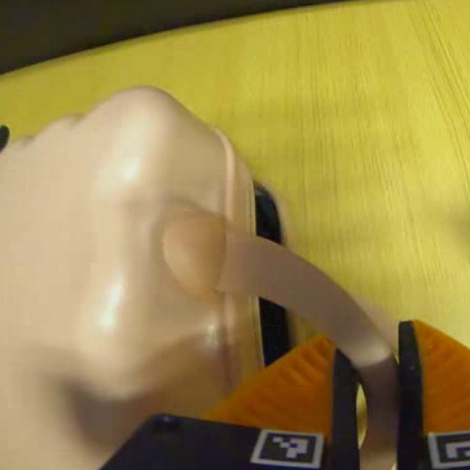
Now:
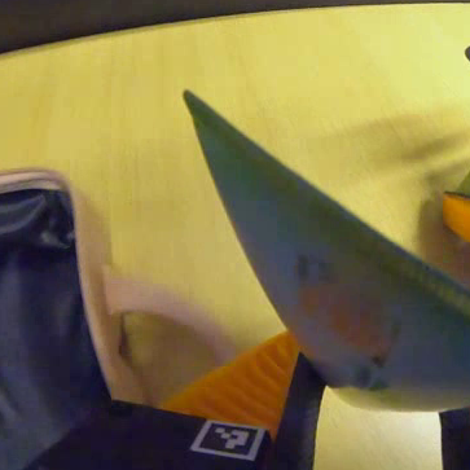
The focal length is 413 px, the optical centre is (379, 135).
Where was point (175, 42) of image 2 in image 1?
[361, 20]
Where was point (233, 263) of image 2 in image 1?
[430, 253]
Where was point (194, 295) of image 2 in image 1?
[388, 283]
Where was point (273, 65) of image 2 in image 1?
[468, 49]
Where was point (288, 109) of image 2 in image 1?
out of view
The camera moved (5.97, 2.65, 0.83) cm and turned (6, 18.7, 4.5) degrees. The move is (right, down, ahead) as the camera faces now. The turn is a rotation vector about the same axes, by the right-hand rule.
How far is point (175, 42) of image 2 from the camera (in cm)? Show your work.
Match in image 1: (361, 20)
Lens distortion: too large to triangulate
Depth ≈ 41.5 cm
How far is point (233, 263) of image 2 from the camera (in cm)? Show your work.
Match in image 1: (430, 253)
Lens distortion: too large to triangulate
Depth ≈ 28.5 cm
